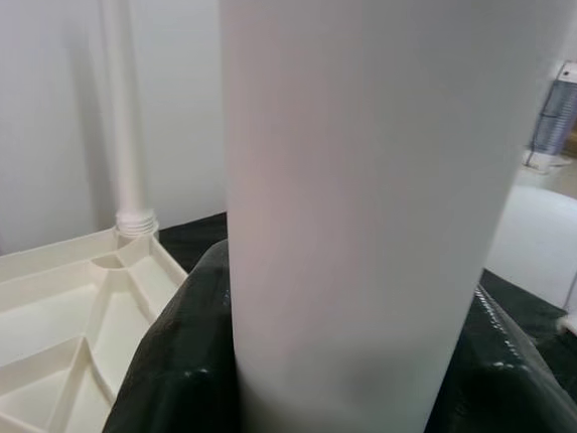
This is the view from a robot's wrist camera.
**Question:** Depth of point <3, 166> minus depth of point <104, 376>? [centimeters] No need to be exact.
**Answer:** 14 centimetres.

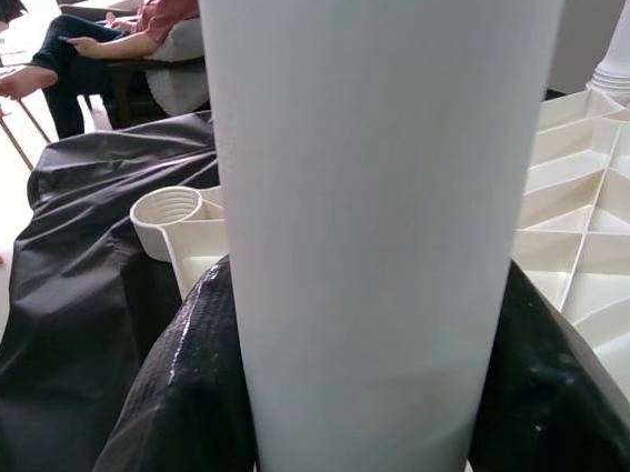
**Question:** Depth of point <81, 289> minus depth of point <352, 345>? [centimeters] No need to be exact.
**Answer:** 27 centimetres.

